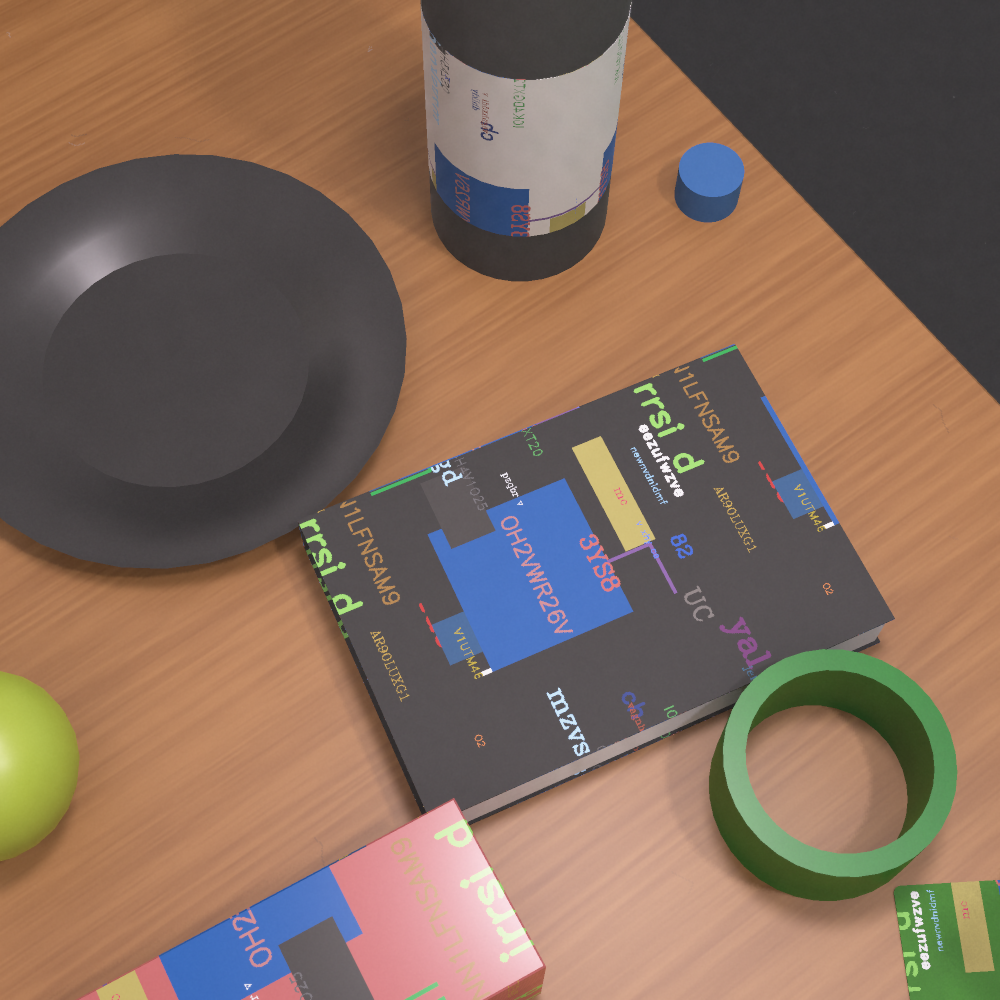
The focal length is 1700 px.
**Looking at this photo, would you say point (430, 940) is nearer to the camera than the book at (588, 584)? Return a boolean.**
True

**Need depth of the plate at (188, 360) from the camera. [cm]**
Approximately 80.9 centimeters

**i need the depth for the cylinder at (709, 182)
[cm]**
Approximately 83.2 centimeters

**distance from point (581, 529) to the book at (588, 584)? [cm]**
Approximately 2.6 centimeters

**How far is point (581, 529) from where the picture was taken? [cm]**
Approximately 74.6 centimeters

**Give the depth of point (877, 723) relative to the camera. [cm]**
Approximately 73.5 centimeters

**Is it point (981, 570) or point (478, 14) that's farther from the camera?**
Point (981, 570)

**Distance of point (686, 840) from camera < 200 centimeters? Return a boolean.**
True

